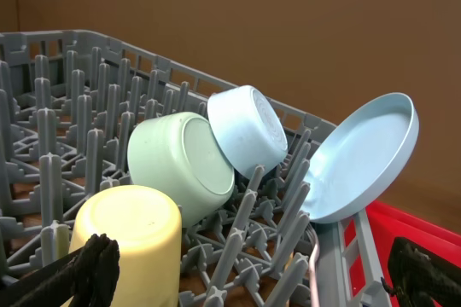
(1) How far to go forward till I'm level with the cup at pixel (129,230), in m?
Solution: roughly 0.044 m
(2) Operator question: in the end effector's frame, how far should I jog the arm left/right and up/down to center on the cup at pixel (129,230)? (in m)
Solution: left 0.066 m, down 0.030 m
